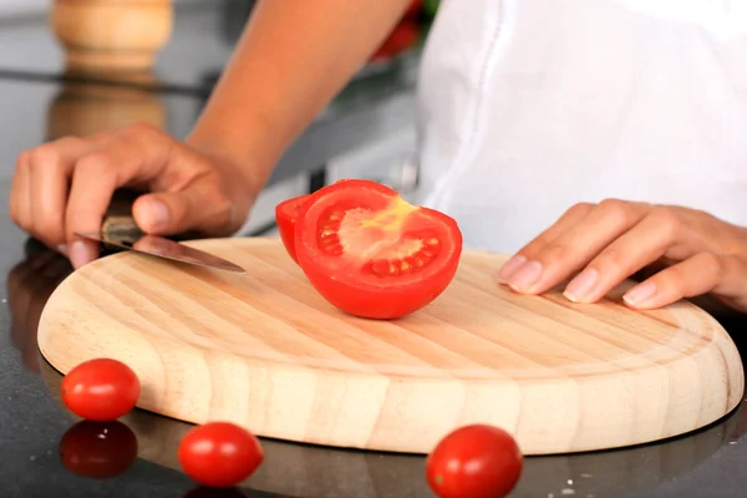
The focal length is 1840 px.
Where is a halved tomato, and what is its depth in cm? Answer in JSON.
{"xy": [375, 249], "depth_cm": 78.2}
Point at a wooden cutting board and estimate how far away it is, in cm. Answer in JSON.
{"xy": [392, 362], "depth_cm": 73.0}
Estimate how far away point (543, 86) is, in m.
1.05
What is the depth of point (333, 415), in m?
0.71
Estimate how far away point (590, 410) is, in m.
0.72
